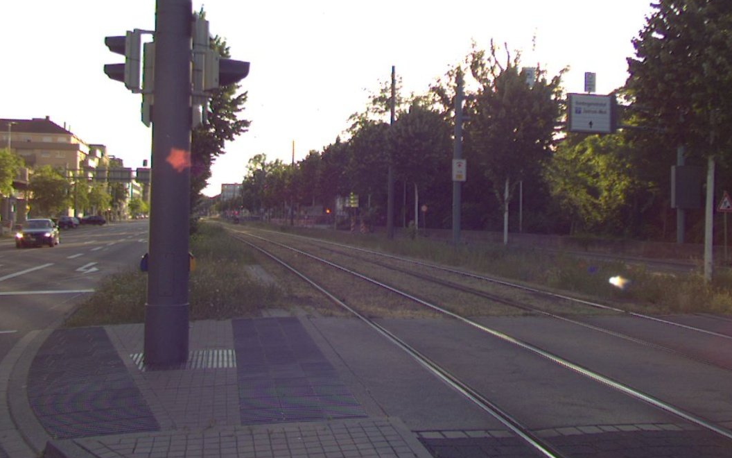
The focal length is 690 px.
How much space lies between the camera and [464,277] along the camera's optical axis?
721 inches

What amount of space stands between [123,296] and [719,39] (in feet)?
39.7

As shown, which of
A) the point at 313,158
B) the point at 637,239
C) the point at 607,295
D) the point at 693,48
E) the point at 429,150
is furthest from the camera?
the point at 313,158

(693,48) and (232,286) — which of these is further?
(693,48)

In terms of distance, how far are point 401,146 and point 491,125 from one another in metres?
10.1

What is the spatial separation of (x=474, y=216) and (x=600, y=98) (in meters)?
27.2

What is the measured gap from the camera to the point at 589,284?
15.3 meters

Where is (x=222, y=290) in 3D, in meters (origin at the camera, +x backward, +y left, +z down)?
(-10.45, 2.19, 0.90)

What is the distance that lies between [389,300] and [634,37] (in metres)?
8.41

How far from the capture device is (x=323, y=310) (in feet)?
34.5

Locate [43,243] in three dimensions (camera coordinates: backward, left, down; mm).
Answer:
(-35223, 16798, 740)

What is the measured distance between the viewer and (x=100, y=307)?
32.9 ft

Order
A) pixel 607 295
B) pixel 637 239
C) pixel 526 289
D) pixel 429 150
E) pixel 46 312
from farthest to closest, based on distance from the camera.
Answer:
pixel 637 239, pixel 429 150, pixel 526 289, pixel 607 295, pixel 46 312

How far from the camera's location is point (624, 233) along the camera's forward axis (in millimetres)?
36791

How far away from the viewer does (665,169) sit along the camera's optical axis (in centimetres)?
3536

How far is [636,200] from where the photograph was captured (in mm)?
39296

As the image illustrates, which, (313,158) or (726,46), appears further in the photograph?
(313,158)

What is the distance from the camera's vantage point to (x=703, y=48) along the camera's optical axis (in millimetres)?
13948

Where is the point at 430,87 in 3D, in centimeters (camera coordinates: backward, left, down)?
(-5848, -542, -1165)

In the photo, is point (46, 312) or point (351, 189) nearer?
point (46, 312)

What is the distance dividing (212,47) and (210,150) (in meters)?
14.8

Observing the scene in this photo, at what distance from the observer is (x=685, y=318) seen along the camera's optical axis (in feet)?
35.6

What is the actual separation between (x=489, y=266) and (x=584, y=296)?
18.5ft
